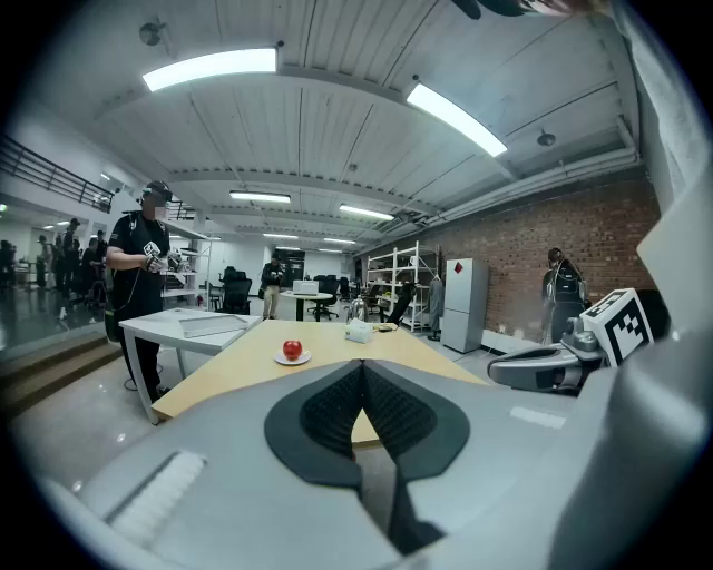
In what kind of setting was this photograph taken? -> A large indoor workshop or laboratory.
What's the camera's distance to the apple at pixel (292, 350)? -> Depth: 0.60 m.
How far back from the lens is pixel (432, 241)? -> Maybe 3.86 m.
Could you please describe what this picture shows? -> A fisheye view past a dark-jawed gripper shows a wooden-topped table with a red apple on a white plate, in a large workshop-like room with people, chairs, shelves and a refrigerator.
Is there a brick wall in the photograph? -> Yes, a brick wall is visible on the right side of the room.
